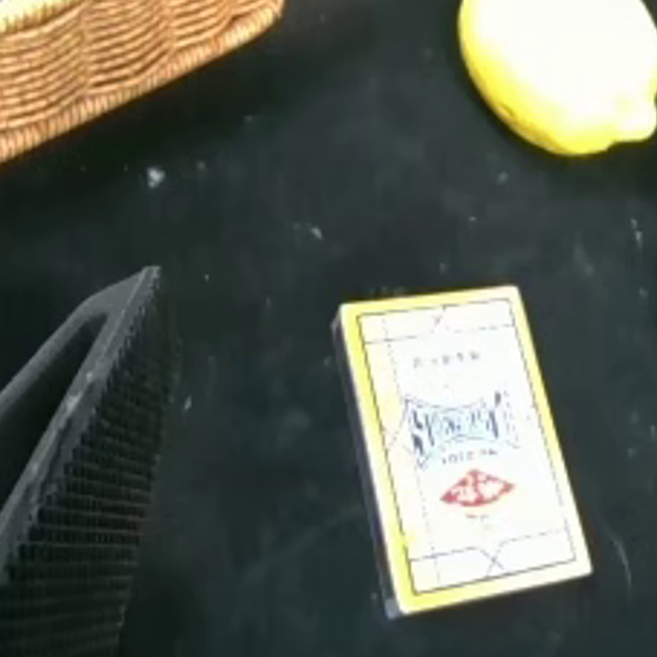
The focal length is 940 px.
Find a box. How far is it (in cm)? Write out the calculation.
Pixel: (464, 444)
Endpoints: (436, 292), (491, 597)
Size in the image = √((491 − 436)² + (597 − 292)²) = 310 px
Actual size ≈ 9.8 cm
Distance = focal length × actual size / size in the image = 940 × 9.8 / 310 = 29.7 cm
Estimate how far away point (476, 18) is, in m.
0.334
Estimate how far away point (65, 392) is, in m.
0.089
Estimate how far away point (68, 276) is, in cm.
29.7
